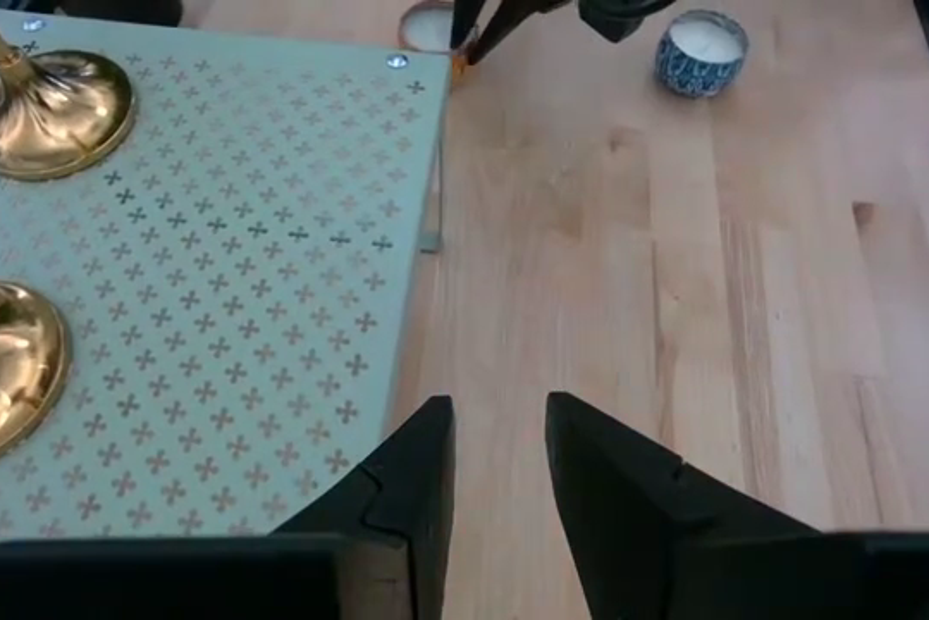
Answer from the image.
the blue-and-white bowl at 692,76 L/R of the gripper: right
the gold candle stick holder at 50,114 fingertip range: 21.6 cm
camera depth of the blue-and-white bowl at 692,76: 40.2 cm
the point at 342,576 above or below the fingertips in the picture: below
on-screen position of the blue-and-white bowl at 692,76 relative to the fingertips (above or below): above
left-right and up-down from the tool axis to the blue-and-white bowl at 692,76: 17.0 cm to the right / 8.1 cm up
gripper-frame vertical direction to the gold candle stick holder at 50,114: up
